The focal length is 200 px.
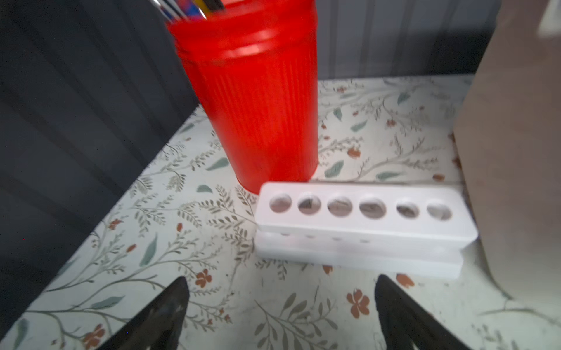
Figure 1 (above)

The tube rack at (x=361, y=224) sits 7 cm from the gripper's fingertips.
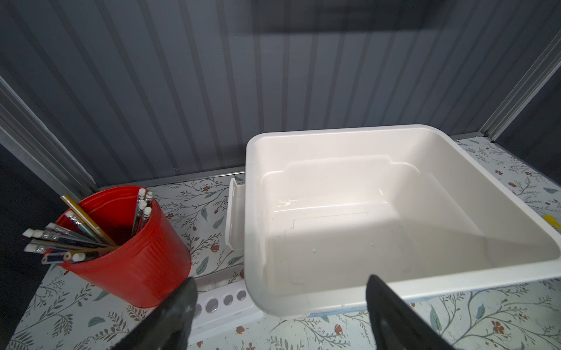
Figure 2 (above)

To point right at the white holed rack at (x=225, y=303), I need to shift 8 cm left and 18 cm down.
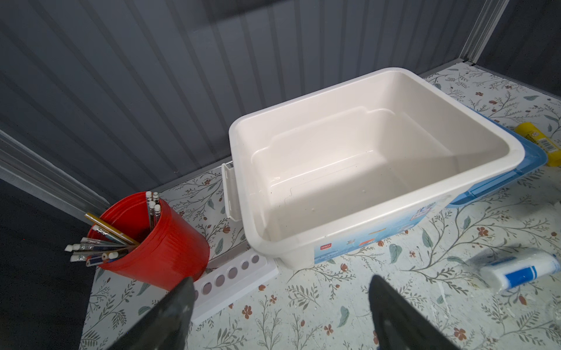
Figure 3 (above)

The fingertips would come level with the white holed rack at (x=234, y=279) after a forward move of 15 cm.
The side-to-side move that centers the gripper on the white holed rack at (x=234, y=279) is 7 cm left.
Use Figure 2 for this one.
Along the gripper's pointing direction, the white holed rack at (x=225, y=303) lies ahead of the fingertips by 11 cm.
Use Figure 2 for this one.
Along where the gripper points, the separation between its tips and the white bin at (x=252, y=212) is 11 cm.
